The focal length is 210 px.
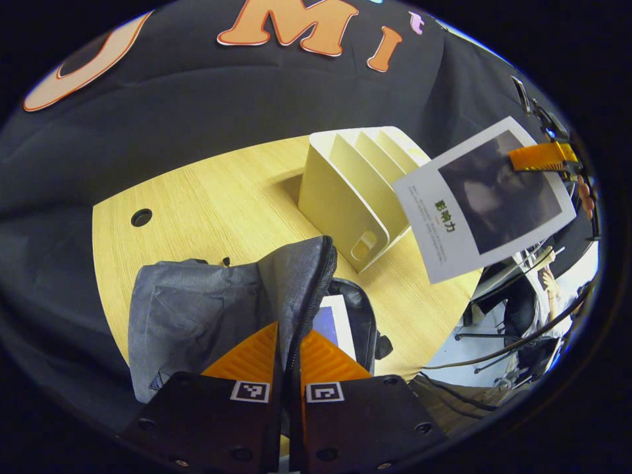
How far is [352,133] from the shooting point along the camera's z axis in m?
0.408

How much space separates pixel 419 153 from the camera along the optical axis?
1.532 feet

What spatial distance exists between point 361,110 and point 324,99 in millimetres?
172

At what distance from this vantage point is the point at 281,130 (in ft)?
1.921

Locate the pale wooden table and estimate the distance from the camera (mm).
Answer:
(206,198), 430 mm

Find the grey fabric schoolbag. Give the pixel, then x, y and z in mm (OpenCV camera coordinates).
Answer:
(206, 309), at (-163, 127, 271)

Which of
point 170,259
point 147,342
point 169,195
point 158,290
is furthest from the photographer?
point 169,195

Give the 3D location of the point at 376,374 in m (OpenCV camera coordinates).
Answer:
(0.121, 0.277, 0.295)

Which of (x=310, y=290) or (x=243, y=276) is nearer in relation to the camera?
(x=310, y=290)

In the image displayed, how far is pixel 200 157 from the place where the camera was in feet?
1.581

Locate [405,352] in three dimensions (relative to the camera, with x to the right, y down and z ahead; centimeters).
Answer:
(18.7, 25.1, 32.9)

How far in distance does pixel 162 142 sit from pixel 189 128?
0.076 metres

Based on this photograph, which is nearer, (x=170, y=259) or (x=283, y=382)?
(x=283, y=382)

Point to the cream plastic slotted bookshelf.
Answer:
(358, 191)

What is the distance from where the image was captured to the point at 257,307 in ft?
0.966

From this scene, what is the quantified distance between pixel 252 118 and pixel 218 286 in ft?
1.604

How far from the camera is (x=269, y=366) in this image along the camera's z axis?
0.263ft

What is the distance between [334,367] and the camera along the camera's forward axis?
84mm

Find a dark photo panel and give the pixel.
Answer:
[482, 198]

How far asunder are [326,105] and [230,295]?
690 mm

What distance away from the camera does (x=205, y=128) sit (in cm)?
40.5
